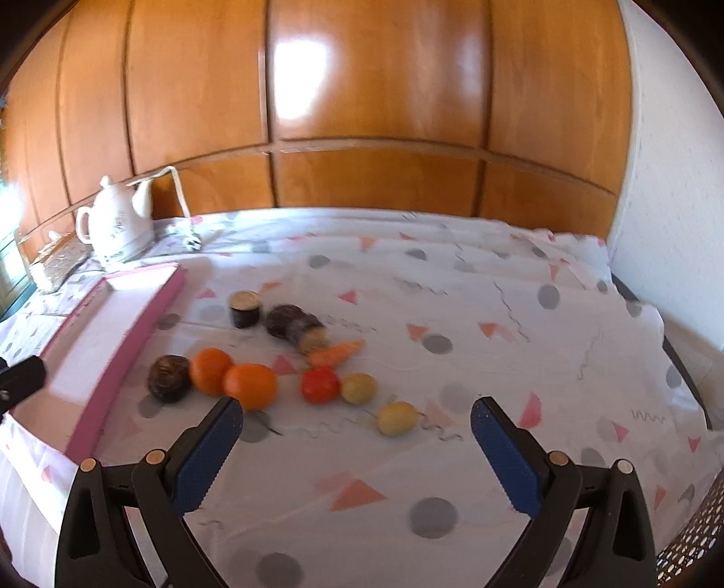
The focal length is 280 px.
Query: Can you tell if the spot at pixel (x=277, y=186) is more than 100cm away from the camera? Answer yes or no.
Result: No.
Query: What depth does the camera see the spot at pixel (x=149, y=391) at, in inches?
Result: 7.9in.
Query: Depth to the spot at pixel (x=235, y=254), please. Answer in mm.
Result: 382mm.
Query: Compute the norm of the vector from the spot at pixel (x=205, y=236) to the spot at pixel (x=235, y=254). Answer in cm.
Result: 16.6cm.
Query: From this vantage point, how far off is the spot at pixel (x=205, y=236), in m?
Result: 0.479m.
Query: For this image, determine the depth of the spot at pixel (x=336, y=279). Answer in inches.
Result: 13.8in.
